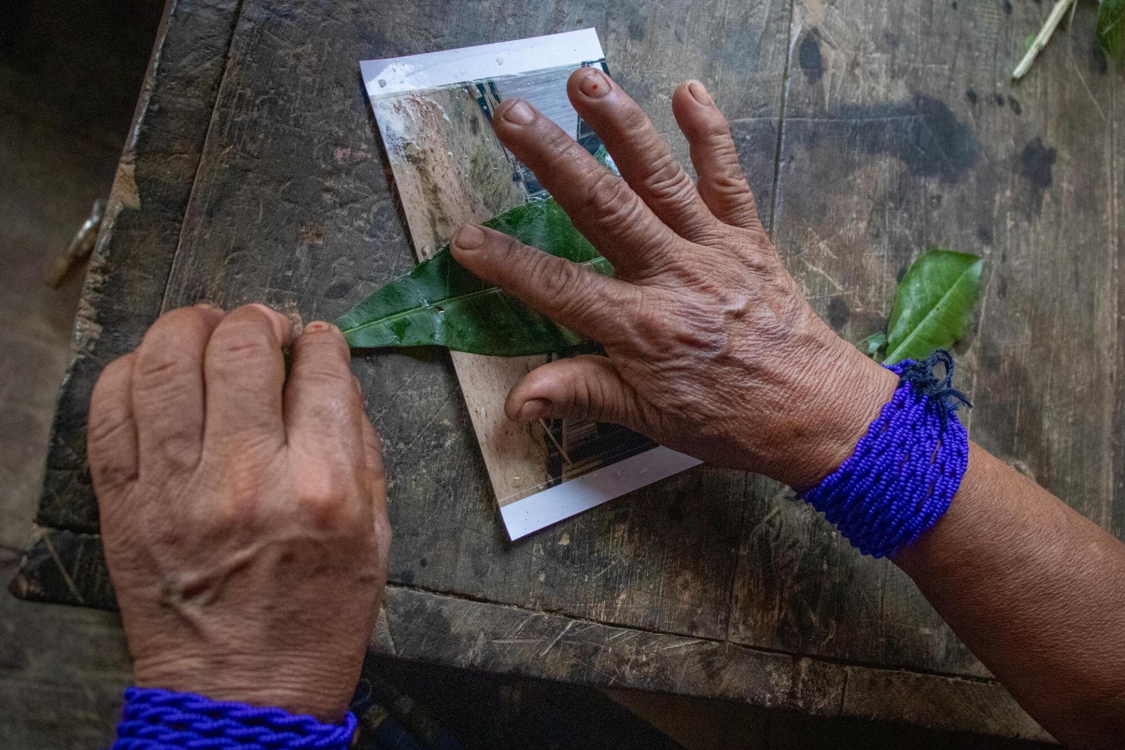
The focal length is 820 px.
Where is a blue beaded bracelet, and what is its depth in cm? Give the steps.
Position in the image: (901, 464)
Edge pixels: (856, 545), (951, 357)
Apparent size = √((951 - 856)² + (545 - 357)²) = 211 px
Actual size ≈ 6.4 cm
Depth = focal length · actual size / apparent size = 820 · 6.4 / 211 = 24.9 cm
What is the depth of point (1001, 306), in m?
0.318
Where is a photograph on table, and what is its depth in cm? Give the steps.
Position in the image: (477, 191)
Edge pixels: (450, 52), (567, 515)
Apparent size = √((567 - 450)² + (515 - 52)²) = 478 px
Actual size ≈ 15.7 cm
Depth = focal length · actual size / apparent size = 820 · 15.7 / 478 = 26.9 cm
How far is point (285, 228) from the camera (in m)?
0.258
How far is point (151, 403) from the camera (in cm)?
19.5
